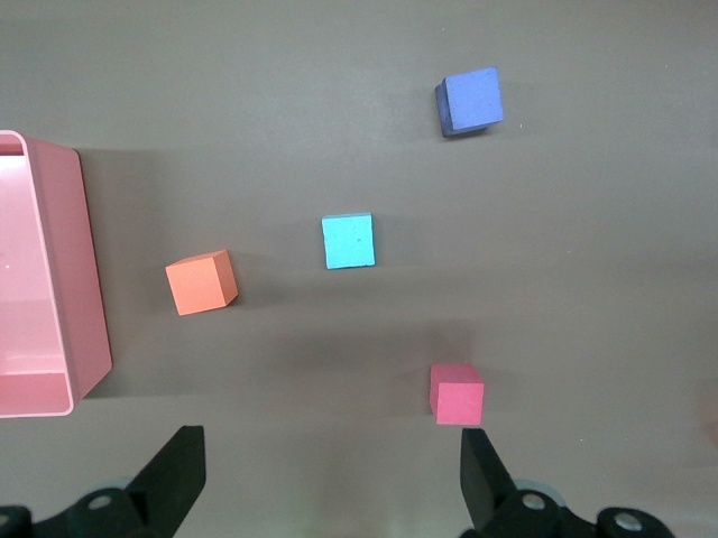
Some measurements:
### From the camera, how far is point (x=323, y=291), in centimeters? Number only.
58.7

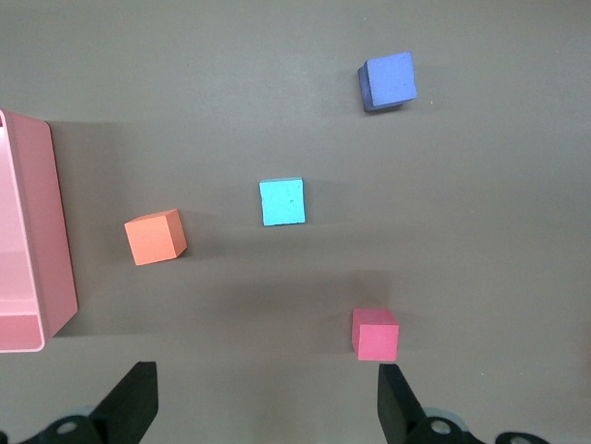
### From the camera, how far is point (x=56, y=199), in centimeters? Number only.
54.8

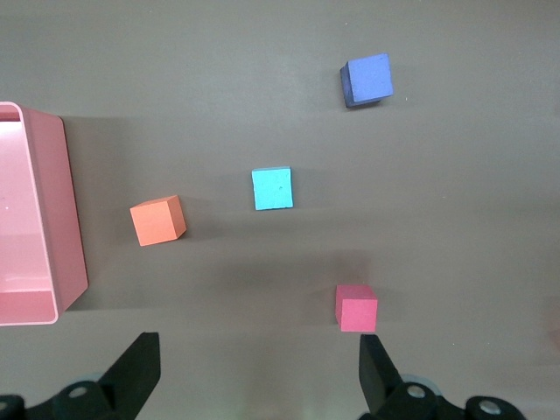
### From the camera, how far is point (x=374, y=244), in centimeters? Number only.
59.8

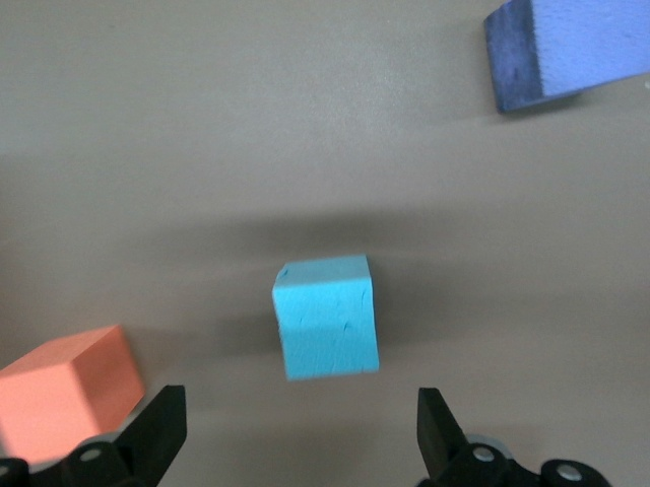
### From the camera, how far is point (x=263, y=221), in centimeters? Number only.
28.0

